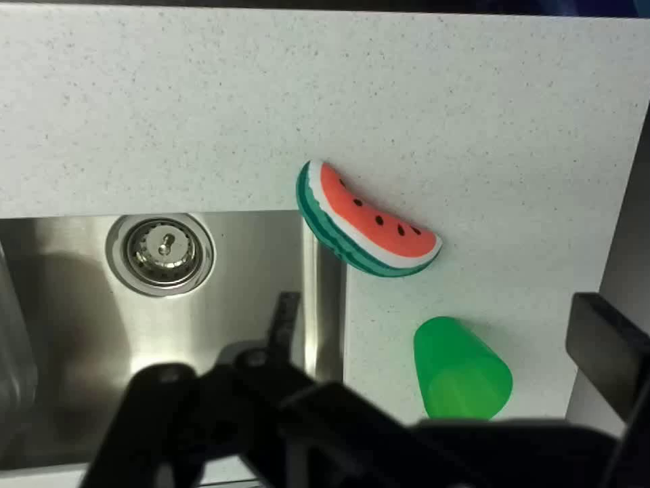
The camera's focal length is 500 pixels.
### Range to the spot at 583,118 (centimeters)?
Approximately 40.7 cm.

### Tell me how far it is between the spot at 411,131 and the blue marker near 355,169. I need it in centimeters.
This image doesn't seem to have a blue marker in it.

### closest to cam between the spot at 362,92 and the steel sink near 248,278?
It's the spot at 362,92.

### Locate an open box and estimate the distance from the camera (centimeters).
I don't see any open box in this image.

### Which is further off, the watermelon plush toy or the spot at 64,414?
Looks like the spot at 64,414.

